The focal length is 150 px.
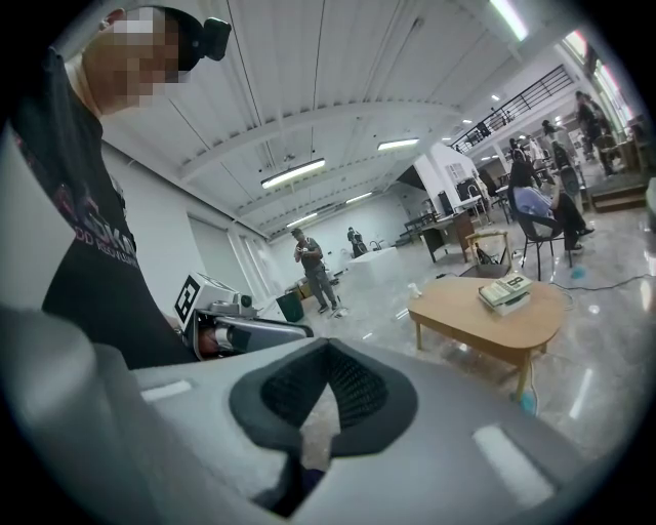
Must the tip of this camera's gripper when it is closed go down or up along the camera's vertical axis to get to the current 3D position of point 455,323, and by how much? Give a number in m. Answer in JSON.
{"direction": "down", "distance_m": 0.263}

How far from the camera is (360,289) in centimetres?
351.1

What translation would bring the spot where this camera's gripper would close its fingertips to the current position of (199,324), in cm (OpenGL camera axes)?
(-14.3, -1.9, -3.6)

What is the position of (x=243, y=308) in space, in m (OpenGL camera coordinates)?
(-0.121, -0.065, -0.199)

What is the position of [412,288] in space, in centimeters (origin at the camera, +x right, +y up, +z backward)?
(64.2, -20.1, -109.6)

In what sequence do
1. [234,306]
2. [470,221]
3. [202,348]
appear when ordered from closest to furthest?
1. [202,348]
2. [234,306]
3. [470,221]

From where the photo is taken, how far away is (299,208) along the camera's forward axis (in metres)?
4.615

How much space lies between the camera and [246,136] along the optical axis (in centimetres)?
149.1

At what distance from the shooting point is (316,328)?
2503mm

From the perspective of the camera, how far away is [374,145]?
3048 mm

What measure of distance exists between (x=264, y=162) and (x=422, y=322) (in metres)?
3.033

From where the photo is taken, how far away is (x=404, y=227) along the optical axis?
16.355 feet

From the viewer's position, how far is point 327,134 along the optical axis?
7.294ft

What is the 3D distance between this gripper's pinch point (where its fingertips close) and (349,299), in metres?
3.203

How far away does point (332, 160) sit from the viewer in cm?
311.7

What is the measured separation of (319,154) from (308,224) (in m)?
2.254

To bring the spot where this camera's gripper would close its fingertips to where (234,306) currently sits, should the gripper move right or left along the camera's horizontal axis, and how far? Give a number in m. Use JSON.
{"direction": "left", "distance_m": 0.119}

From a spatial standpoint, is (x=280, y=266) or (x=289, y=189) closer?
(x=289, y=189)

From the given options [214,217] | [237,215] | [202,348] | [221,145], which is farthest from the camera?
[237,215]

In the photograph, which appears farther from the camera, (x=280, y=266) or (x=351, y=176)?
(x=280, y=266)

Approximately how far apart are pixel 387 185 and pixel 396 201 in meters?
0.636

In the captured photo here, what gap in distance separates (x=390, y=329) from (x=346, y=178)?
4036 mm

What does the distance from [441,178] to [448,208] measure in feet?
3.238

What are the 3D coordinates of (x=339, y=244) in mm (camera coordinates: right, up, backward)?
(345, 556, -4785)

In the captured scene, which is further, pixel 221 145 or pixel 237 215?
pixel 237 215

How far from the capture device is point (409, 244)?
191.82 inches

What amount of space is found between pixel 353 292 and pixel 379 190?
360.8cm
